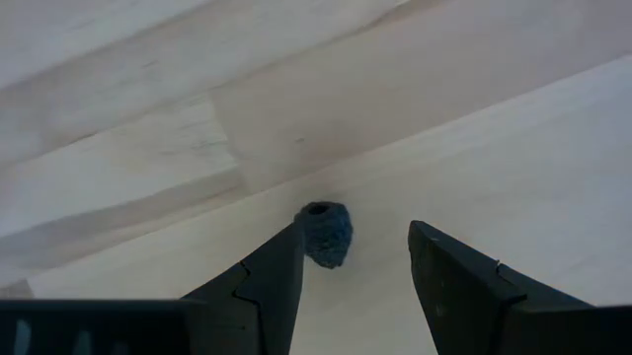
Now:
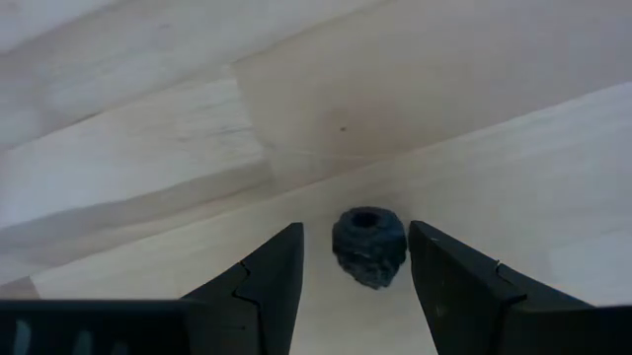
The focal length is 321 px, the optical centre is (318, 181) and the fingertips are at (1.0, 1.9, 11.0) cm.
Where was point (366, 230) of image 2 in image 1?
[318, 217]
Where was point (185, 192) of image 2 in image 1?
[169, 197]
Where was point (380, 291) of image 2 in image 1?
[335, 270]
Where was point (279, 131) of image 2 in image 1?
[249, 143]
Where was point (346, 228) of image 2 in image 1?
[303, 216]
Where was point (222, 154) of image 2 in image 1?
[201, 164]
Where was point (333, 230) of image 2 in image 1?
[293, 219]
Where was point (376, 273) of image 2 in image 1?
[330, 255]
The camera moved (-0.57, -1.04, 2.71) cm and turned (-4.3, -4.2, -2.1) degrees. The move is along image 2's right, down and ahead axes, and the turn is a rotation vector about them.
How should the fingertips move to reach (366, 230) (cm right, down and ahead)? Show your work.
In image 1: (318, 217)
Lens distortion: small
Without the rotation = (318, 217) rotated by (4.3, 4.2, 2.1) degrees = (341, 193)
Parallax in y = 193 − 230 = -37 px
Pixels from centre = 193 − 181 = 12 px
Depth = (focal length × move down − pixels from centre × move ahead) / parallax = (321 × (-1.04) − 12 × 2.71) / (-37) = (-333.84 − 32.52) / (-37) = -366.36 / (-37) = 9.9 cm
Right of the camera = (x − centre x) × depth / focal length = (366 − 318) × 9.9 / 321 = 1.5 cm
Down from the camera = (y − centre y) × depth / focal length = (230 − 181) × 9.9 / 321 = 1.5 cm
Offset = (right, down, depth) − fingertips = (1.5, 1.5, 9.9) − (1.0, 1.9, 11.0) = (0.5, -0.4, -1.1) cm
Between the fingers? yes
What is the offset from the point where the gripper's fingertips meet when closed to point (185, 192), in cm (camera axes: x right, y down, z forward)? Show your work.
In image 1: (169, 197)
Lens distortion: small
Without the rotation = (169, 197) rotated by (4.3, 4.2, 2.1) degrees = (197, 168)
Parallax in y = 168 − 192 = -24 px
Pixels from centre = 168 − 181 = -13 px
Depth = (focal length × move down − pixels from centre × move ahead) / parallax = (321 × (-1.04) − (-13) × 2.71) / (-24) = (-333.84 − (-35.23)) / (-24) = -298.61 / (-24) = 12.4 cm
Right of the camera = (x − centre x) × depth / focal length = (185 − 318) × 12.4 / 321 = -5.1 cm
Down from the camera = (y − centre y) × depth / focal length = (192 − 181) × 12.4 / 321 = 0.4 cm
Offset = (right, down, depth) − fingertips = (-5.1, 0.4, 12.4) − (1.0, 1.9, 11.0) = (-6.1, -1.5, 1.4) cm
Between the fingers? no
